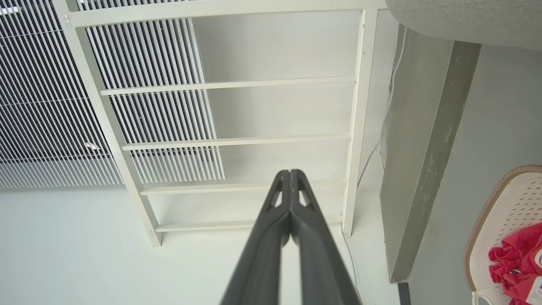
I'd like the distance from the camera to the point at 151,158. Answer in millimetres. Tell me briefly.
The point at 151,158 is at a depth of 958 mm.
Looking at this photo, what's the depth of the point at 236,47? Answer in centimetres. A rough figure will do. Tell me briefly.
In this image, the depth of the point at 236,47 is roughly 93 cm.
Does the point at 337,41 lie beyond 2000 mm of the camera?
No
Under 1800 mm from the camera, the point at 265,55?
Yes
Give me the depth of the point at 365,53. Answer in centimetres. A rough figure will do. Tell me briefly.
Relative to the camera, the point at 365,53 sits at a depth of 68 cm.
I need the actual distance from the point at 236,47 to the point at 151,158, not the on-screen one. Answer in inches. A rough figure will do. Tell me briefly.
Taking depth into account, the point at 236,47 and the point at 151,158 are 22 in apart.
